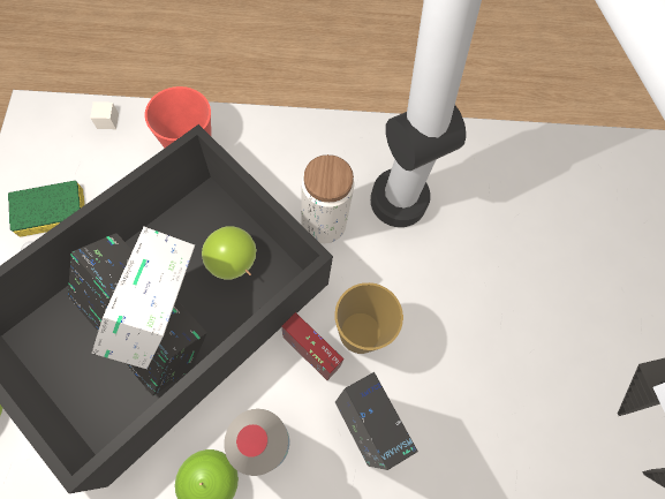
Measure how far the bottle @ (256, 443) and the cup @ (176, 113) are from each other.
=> 0.509 m.
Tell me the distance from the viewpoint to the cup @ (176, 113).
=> 0.802 m.
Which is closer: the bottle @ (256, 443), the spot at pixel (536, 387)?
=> The bottle @ (256, 443).
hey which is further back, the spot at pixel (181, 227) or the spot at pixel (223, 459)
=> The spot at pixel (181, 227).
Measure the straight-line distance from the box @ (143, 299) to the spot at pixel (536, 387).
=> 0.534 m.
